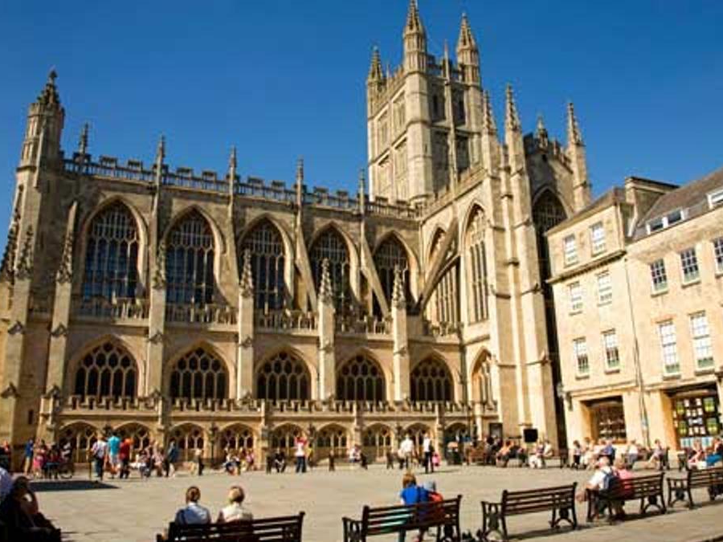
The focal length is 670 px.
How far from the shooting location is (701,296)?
24.1 meters

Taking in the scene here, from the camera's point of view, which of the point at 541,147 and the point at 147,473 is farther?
the point at 541,147

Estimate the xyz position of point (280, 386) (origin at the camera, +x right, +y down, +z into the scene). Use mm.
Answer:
(-4274, 6144, 35910)

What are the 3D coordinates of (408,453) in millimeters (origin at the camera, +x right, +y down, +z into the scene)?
(1814, 7012, 25809)

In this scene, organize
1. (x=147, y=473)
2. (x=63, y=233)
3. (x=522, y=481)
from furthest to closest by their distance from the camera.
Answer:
1. (x=63, y=233)
2. (x=147, y=473)
3. (x=522, y=481)

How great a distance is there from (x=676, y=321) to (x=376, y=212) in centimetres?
2534

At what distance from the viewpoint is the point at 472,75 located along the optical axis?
58.8 m

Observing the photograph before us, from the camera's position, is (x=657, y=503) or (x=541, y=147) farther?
(x=541, y=147)

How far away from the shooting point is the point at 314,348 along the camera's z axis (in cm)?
3678

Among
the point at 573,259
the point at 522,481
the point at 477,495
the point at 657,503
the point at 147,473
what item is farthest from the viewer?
the point at 573,259

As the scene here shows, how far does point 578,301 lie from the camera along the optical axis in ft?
99.7

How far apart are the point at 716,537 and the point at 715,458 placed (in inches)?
331

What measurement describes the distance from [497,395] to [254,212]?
18.7 metres

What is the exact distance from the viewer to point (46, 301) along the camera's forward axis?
33.1 m

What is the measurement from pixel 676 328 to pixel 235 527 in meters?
21.8

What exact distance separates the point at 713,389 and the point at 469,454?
1158 cm

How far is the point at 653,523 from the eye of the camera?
1129cm

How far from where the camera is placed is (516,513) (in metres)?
10.5

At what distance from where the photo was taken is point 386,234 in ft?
153

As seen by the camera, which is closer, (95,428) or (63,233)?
(95,428)

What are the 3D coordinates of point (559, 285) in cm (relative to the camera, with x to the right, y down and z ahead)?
(943, 69, 3166)

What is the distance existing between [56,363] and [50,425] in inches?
145

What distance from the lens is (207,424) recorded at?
3076 cm
